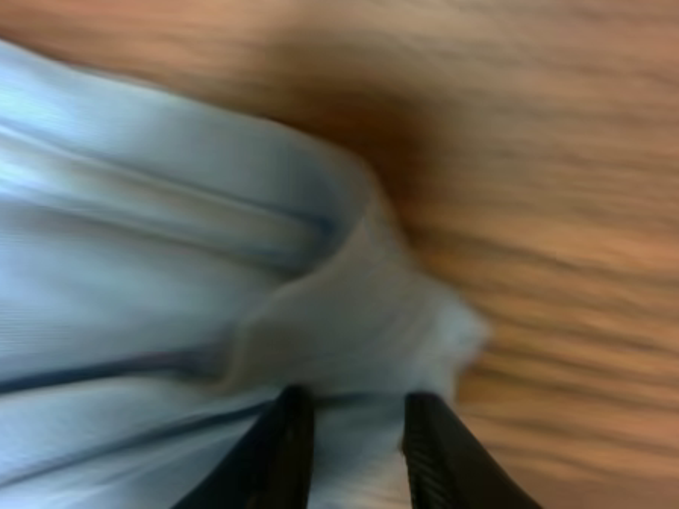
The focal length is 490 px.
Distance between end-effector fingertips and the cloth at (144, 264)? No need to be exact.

About 0.05 m straight-line.

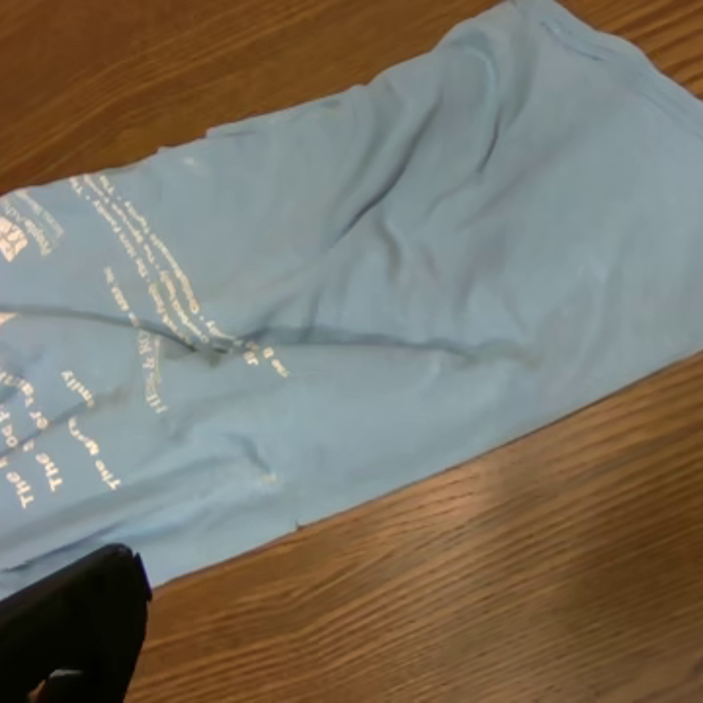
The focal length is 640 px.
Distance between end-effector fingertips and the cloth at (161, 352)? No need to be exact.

About 0.29 m straight-line.

